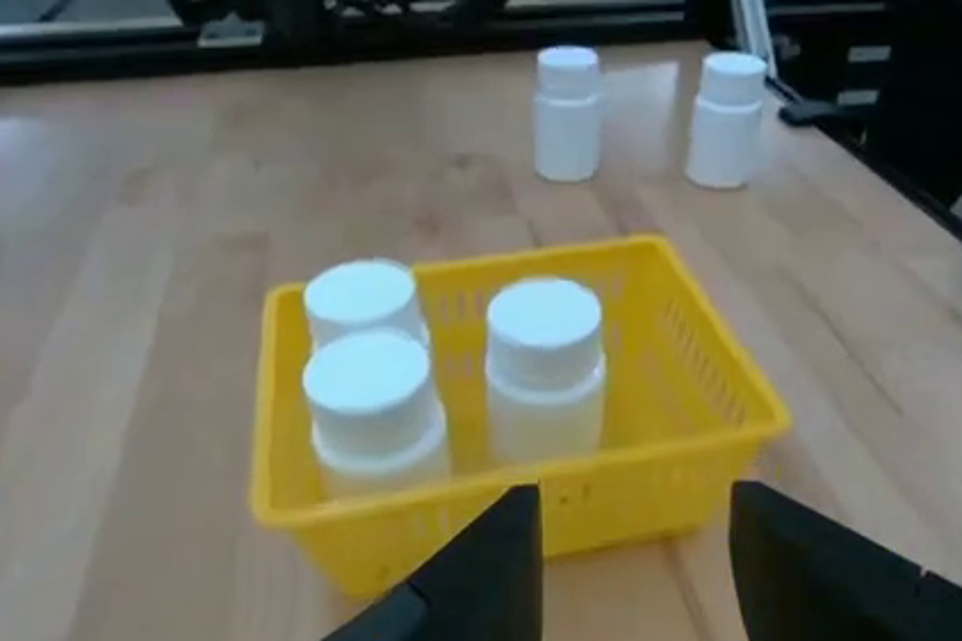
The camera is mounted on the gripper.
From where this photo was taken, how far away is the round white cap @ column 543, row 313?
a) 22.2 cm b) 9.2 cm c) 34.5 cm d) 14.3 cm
a)
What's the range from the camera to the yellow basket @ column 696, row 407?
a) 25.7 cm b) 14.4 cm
a)
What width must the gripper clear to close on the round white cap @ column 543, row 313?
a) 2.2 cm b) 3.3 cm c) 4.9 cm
b)
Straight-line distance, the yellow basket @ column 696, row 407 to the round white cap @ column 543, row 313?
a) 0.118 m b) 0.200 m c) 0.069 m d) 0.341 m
c)
